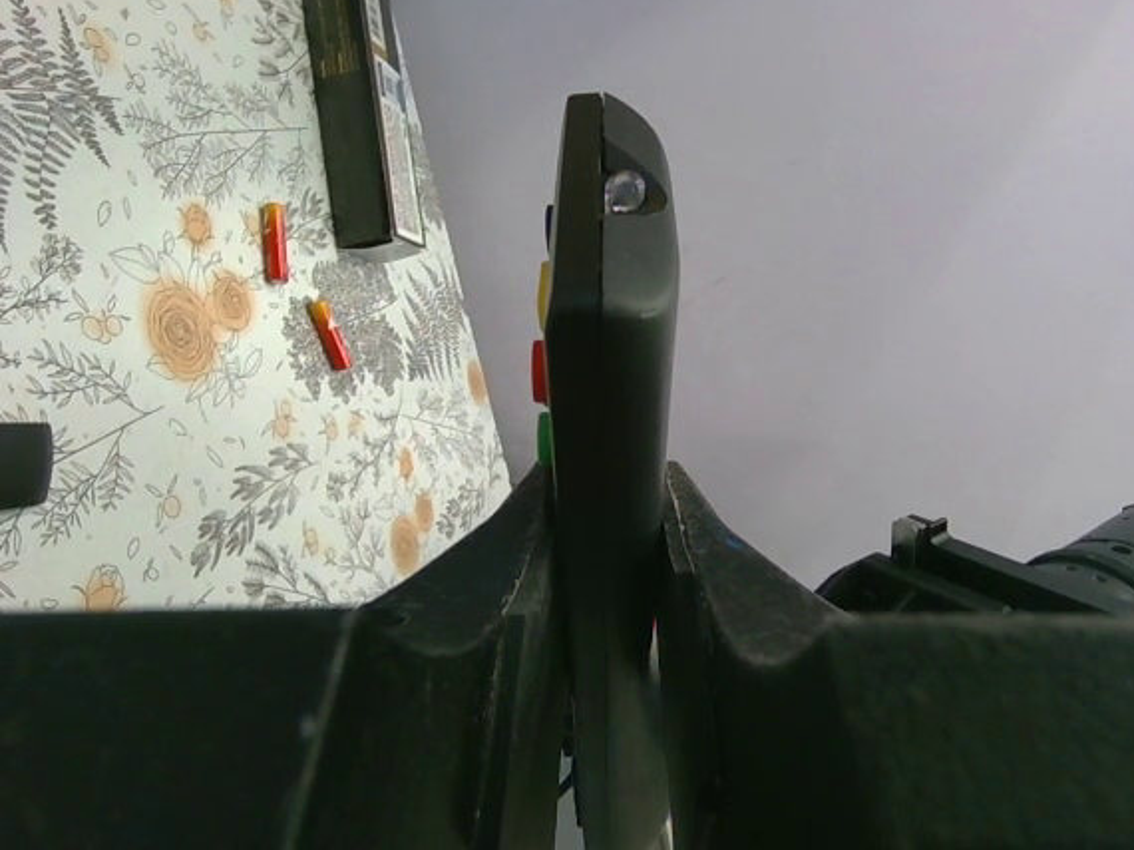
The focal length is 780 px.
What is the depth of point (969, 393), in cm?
72.4
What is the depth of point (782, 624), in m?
0.073
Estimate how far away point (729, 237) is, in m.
0.713
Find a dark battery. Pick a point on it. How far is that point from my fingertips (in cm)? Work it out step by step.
Where the fingertips would meet: pixel (613, 474), depth ≈ 14.9 cm
Dark battery: pixel (361, 92), depth ≈ 49.1 cm
Forward = object depth − fingertip depth = 49.1 − 14.9 = 34.2 cm
Right of the fingertips ≈ -16.3 cm
Down from the fingertips ≈ -19.9 cm
Distance = √(forward² + right² + down²) = √(34.2² + (-16.3)² + (-19.9)²) = 42.8 cm
